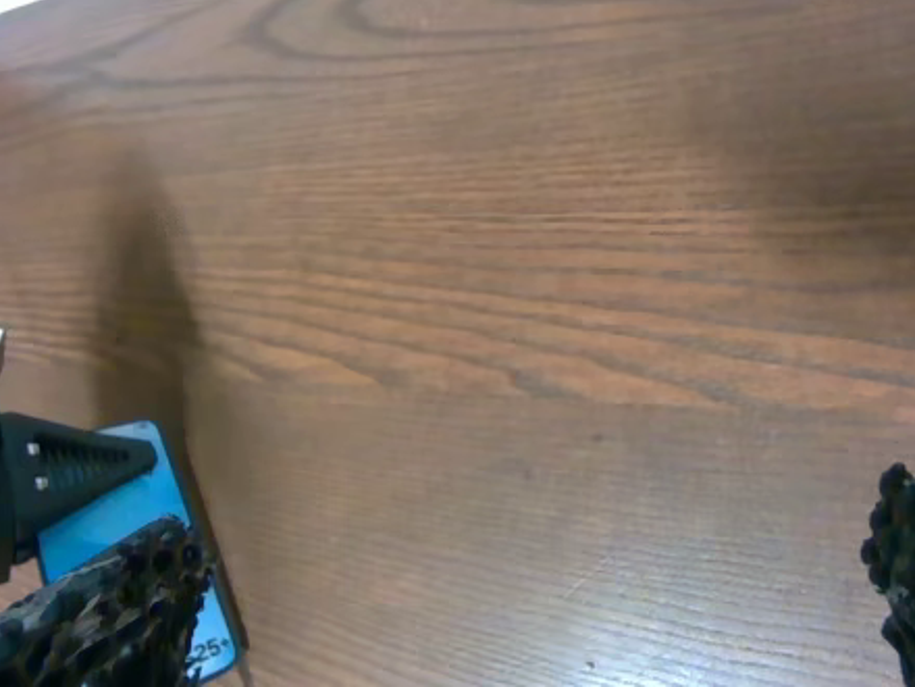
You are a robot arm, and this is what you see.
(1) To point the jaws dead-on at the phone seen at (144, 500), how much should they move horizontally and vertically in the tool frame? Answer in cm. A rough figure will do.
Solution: left by 20 centimeters; down by 18 centimeters
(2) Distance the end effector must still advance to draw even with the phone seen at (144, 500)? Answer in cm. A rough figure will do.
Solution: approximately 22 centimeters
